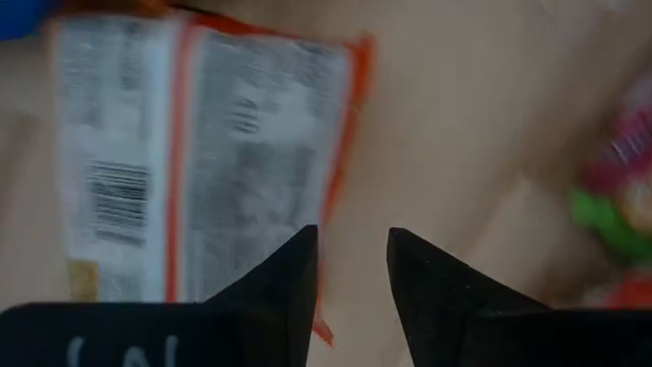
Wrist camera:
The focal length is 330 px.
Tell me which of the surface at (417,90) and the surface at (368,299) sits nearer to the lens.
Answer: the surface at (417,90)
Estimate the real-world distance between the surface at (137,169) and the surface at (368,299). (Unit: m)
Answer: around 0.131 m
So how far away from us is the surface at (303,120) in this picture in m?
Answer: around 0.150 m
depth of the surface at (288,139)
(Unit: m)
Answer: around 0.151 m
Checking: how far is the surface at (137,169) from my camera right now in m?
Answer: around 0.148 m
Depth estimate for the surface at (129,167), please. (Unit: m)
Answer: around 0.148 m
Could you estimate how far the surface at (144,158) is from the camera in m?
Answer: around 0.147 m
